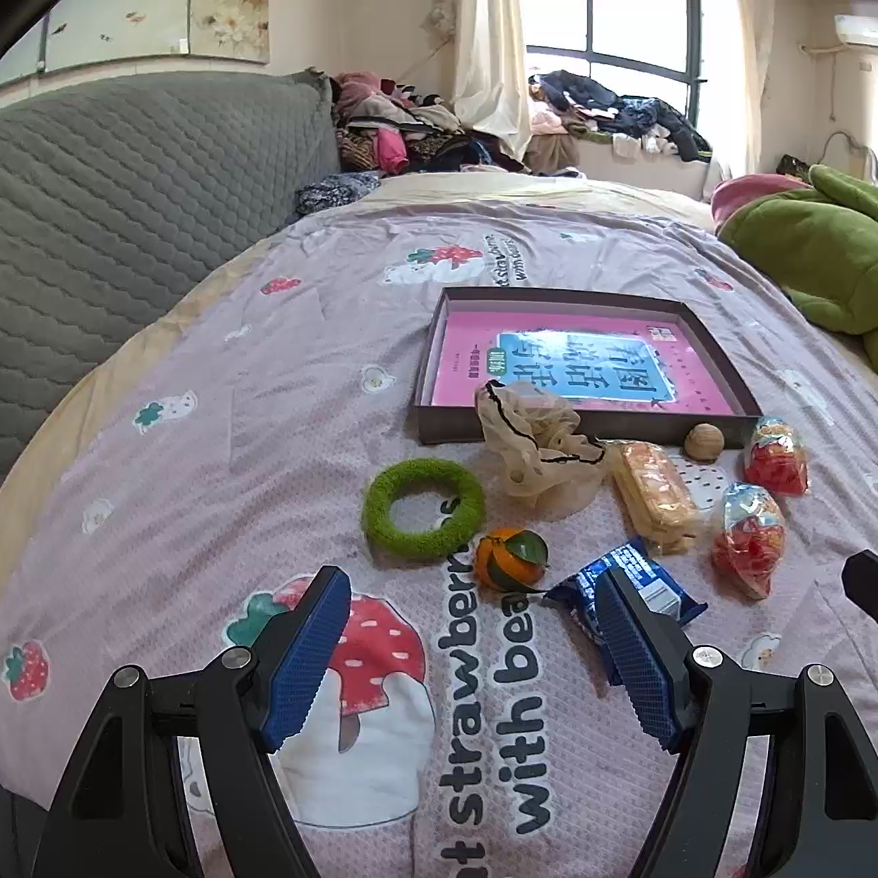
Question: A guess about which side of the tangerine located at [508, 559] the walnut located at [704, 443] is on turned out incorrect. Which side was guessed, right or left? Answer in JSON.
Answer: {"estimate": "left"}

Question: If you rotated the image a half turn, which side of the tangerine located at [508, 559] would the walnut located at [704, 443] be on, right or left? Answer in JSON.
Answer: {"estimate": "left"}

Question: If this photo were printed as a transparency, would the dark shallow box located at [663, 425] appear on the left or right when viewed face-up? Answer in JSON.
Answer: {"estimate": "right"}

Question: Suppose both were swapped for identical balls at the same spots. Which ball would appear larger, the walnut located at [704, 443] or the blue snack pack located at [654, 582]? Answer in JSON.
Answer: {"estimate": "the blue snack pack"}

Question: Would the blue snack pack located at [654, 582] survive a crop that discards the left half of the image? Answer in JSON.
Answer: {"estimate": "yes"}

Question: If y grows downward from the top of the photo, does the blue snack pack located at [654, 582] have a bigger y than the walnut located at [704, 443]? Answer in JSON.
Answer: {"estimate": "yes"}

